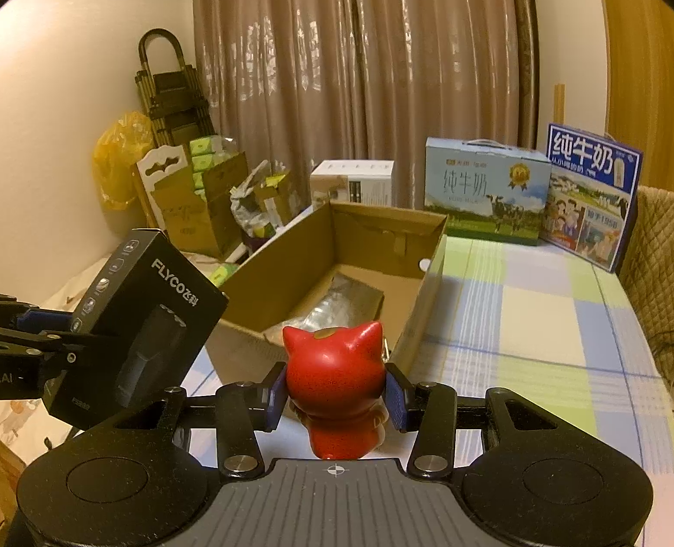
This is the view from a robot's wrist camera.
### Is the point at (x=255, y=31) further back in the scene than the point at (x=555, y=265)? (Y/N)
Y.

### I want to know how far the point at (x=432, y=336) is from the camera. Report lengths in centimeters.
44.3 centimeters.

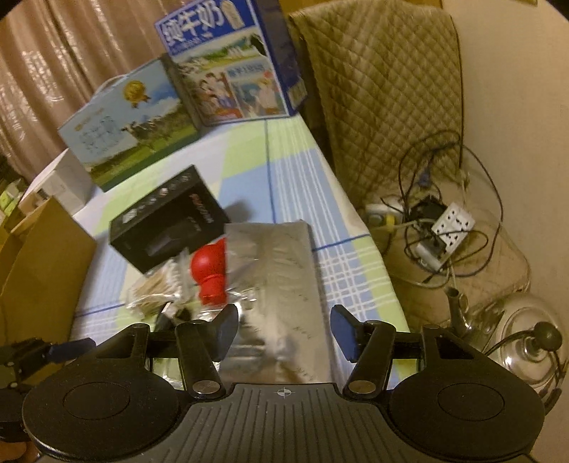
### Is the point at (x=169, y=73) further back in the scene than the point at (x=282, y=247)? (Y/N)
Y.

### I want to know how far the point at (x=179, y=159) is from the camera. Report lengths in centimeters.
47.7 centimeters.

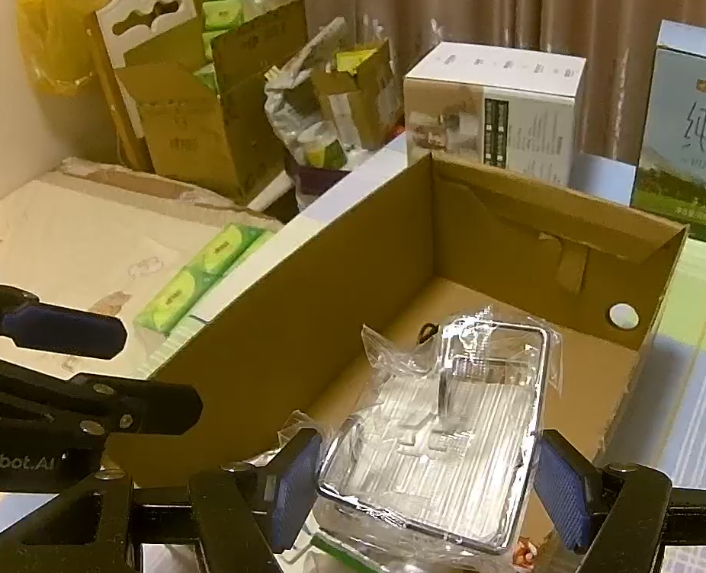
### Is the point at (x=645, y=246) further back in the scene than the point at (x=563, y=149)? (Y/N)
N.

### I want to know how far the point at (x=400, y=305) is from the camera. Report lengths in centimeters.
48.3 centimeters.

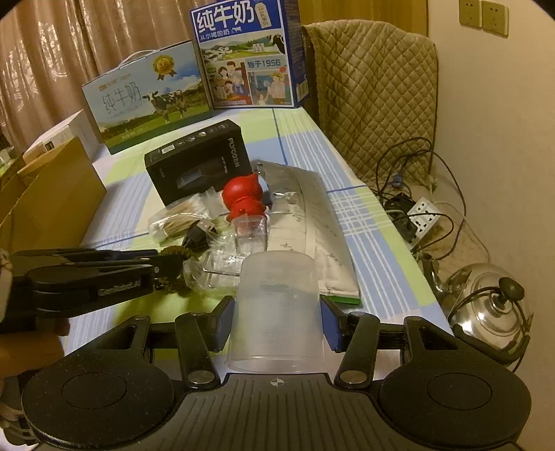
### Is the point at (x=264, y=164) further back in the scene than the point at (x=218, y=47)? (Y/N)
N.

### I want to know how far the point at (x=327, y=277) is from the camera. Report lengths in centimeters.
20.2 centimeters.

